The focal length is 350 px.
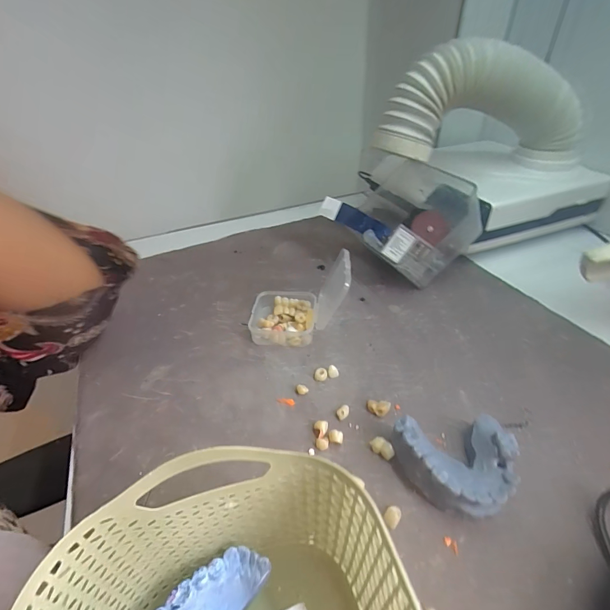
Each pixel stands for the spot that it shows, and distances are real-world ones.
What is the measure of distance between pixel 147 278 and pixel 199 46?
22.4cm

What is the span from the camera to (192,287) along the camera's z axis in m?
0.366

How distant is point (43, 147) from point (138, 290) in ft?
1.127

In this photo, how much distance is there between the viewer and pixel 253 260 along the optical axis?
1.327 feet

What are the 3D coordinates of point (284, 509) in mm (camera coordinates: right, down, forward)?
(-9, 94, 160)

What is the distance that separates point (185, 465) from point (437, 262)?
287 mm

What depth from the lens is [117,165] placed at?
1.715ft

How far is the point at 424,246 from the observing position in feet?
1.075

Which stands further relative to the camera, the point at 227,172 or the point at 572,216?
the point at 227,172

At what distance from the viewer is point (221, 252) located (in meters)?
0.419

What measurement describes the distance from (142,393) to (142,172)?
0.393 metres

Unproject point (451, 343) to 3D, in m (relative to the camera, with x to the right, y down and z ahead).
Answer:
(0.123, 0.032, 0.292)

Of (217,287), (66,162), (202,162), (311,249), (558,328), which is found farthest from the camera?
(66,162)

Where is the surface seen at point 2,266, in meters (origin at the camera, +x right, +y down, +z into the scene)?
(-0.145, -0.018, 0.167)

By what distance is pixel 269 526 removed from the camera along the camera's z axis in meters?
0.166

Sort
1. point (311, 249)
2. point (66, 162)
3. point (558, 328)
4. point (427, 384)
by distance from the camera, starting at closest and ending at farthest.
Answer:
point (427, 384) < point (558, 328) < point (311, 249) < point (66, 162)

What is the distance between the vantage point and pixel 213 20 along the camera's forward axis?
21.9cm

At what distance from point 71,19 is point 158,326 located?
0.327 metres

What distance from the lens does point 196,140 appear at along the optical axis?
0.436m

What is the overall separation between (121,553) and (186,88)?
378mm

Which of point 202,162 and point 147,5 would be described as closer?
point 147,5

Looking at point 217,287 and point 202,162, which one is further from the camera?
point 202,162

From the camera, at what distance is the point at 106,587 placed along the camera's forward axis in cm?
13.6
